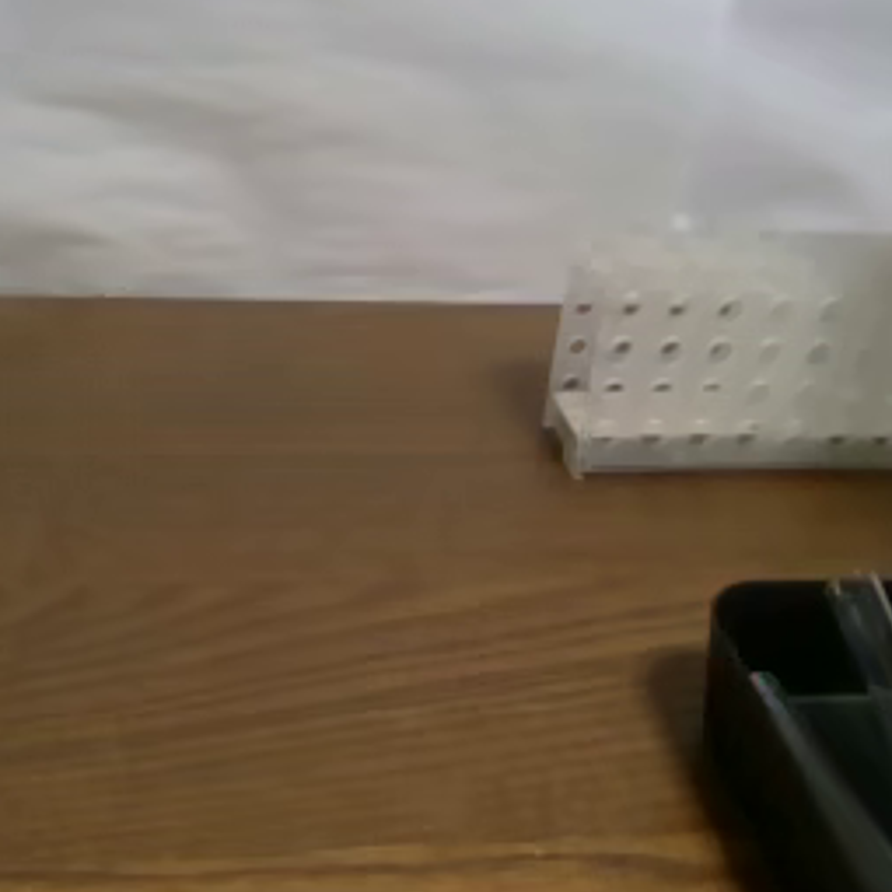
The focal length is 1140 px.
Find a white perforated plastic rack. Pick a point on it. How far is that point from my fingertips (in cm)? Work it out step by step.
Where the fingertips would meet: pixel (347, 869), depth ≈ 9.7 cm
White perforated plastic rack: pixel (760, 355), depth ≈ 47.9 cm
Forward = object depth − fingertip depth = 47.9 − 9.7 = 38.2 cm
Right of the fingertips ≈ 17.5 cm
Down from the fingertips ≈ -7.7 cm
Straight-line distance = √(forward² + right² + down²) = √(38.2² + 17.5² + (-7.7)²) = 42.7 cm
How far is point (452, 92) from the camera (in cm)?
59.2
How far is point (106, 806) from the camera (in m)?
0.32
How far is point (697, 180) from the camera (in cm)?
63.2
